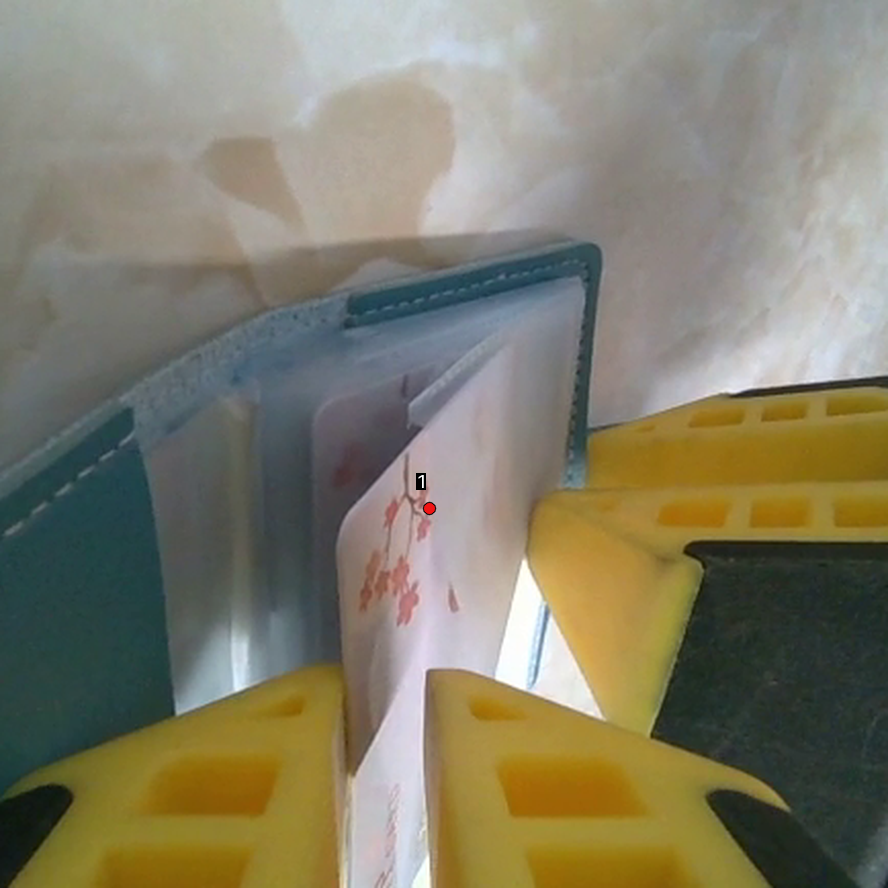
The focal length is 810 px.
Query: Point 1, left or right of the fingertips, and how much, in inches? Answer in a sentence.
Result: Compared with the fingertips, point 1 sits off to the side by 0.2 inches right.
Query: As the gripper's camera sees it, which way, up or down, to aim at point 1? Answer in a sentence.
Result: To face point 1 head-on, the arm should shift in its camera frame up.
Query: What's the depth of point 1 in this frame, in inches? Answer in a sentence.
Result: Relative to the camera, point 1 sits at a depth of 4.0 inches.
